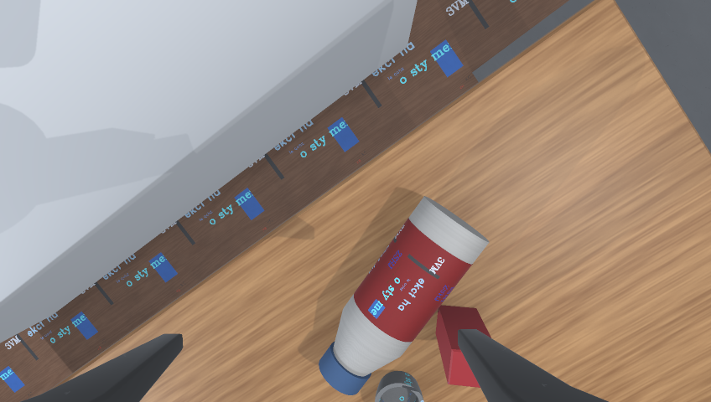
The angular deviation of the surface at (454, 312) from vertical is 0°.
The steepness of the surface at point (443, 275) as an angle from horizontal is 20°.
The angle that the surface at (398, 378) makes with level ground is 84°.
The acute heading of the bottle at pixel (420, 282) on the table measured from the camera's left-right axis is 56°.
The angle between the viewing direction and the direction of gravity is 10°.
